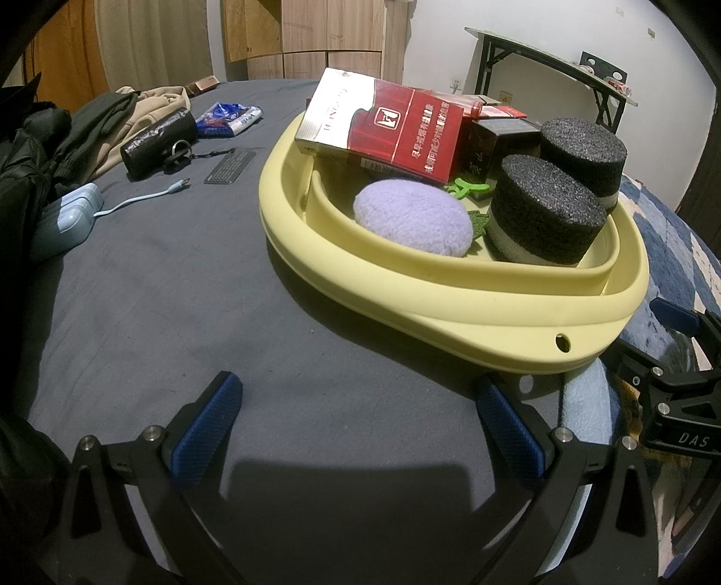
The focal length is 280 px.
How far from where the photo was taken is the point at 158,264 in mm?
138

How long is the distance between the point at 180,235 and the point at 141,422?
120mm

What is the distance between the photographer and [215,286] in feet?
0.42

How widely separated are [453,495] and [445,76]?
2.25 m

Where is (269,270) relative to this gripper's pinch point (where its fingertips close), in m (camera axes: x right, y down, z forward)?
(-0.043, -0.052, 0.005)

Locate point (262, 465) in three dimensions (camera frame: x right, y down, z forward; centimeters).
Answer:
(-3.4, 5.9, 8.5)

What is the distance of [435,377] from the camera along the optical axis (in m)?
0.11

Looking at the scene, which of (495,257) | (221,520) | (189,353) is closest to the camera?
(221,520)

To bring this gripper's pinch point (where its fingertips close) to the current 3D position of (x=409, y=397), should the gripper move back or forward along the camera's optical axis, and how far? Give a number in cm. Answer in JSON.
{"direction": "back", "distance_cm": 2.9}

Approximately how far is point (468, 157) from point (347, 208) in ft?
0.29

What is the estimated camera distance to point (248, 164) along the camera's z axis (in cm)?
20.2

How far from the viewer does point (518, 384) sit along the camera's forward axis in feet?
0.34

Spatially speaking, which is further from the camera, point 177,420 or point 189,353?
point 189,353

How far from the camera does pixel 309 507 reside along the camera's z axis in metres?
0.08

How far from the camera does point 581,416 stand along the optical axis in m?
0.09

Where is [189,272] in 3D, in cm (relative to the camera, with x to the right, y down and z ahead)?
(-9.3, -1.8, 13.5)

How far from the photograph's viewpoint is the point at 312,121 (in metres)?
0.12

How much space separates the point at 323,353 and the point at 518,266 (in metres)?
0.09

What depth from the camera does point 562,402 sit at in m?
0.10

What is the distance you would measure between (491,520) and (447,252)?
11.4 cm

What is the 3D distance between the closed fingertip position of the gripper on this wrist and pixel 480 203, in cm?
13.2

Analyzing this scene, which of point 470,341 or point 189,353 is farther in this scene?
point 189,353

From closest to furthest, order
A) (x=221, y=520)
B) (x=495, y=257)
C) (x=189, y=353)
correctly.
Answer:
(x=221, y=520) → (x=189, y=353) → (x=495, y=257)

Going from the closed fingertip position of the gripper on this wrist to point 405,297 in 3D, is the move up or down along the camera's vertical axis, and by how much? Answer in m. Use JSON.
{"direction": "up", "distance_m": 0.037}

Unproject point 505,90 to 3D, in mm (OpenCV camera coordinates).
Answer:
(1060, -1509, 1302)

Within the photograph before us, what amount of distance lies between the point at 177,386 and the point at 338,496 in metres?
0.08

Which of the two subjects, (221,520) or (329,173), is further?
(329,173)
